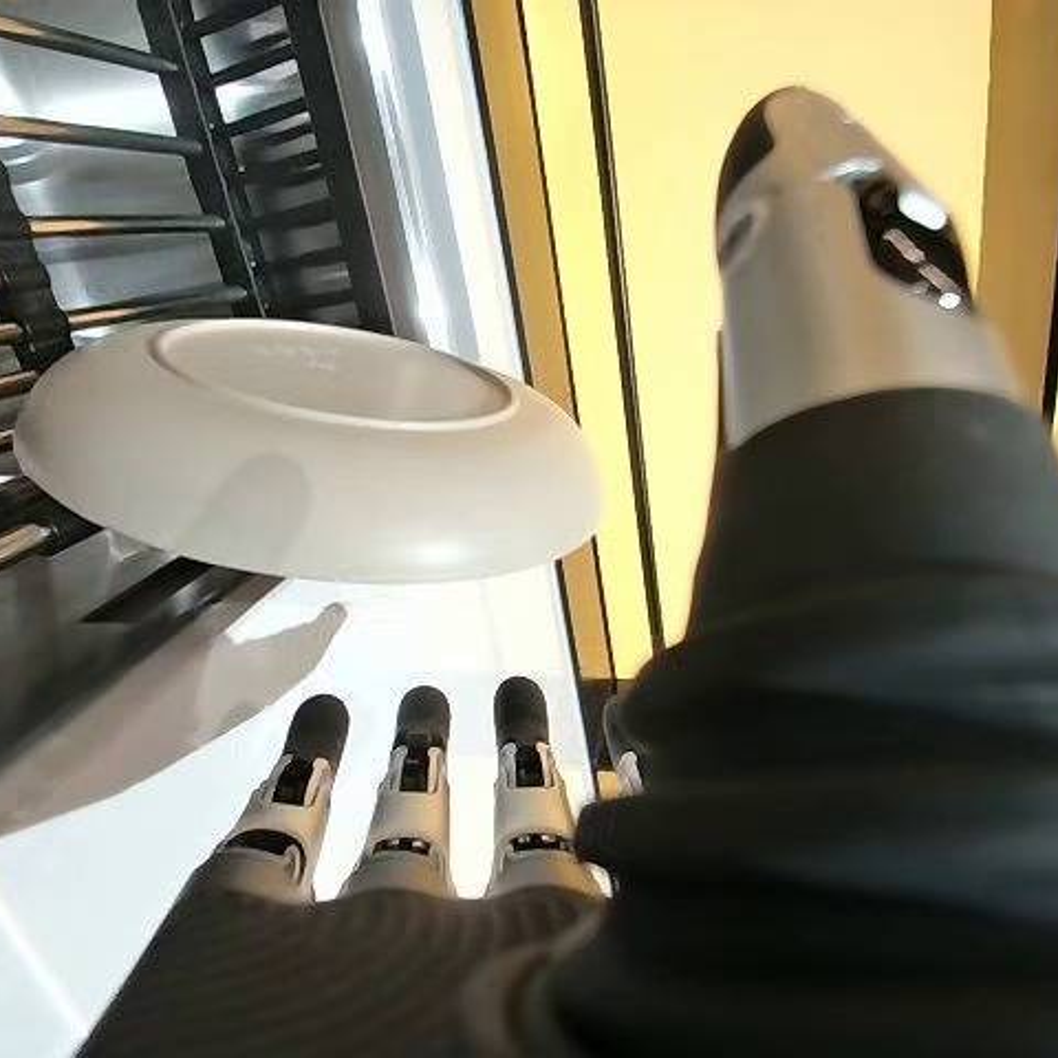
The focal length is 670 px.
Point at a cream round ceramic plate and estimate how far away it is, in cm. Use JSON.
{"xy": [267, 446], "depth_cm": 16.5}
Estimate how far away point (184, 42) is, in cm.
28.9
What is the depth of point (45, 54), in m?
0.25
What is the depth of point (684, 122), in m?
0.39
